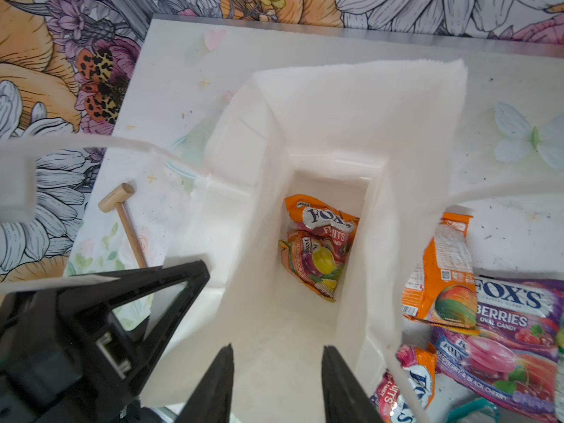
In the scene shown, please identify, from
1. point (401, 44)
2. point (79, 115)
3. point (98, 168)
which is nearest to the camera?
point (401, 44)

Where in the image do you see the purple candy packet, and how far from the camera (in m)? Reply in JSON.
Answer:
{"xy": [509, 318], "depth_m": 0.291}

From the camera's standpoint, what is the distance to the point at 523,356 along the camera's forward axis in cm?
28.4

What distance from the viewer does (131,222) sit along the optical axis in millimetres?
498

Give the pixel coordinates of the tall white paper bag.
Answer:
[341, 109]

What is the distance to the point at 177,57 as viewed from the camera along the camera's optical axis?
1.763 ft

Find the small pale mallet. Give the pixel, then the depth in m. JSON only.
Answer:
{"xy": [124, 219], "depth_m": 0.487}

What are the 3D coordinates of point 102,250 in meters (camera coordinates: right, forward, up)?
(-0.394, 0.507, -0.080)

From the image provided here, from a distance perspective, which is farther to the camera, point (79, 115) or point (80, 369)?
point (79, 115)

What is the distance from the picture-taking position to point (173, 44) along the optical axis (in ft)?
1.791

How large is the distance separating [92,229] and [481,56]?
788mm

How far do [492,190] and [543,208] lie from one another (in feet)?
0.200

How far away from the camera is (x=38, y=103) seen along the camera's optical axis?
469mm

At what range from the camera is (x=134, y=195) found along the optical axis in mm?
507

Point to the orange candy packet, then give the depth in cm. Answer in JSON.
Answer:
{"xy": [322, 234], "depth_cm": 28.4}

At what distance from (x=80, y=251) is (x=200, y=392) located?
0.631 metres

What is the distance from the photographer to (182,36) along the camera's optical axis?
1.782 ft

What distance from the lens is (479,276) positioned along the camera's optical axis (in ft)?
1.091

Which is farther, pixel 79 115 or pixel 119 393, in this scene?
pixel 79 115

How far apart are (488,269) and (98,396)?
43.9cm

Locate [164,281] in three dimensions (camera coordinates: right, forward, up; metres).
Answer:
(-0.074, 0.145, -0.042)
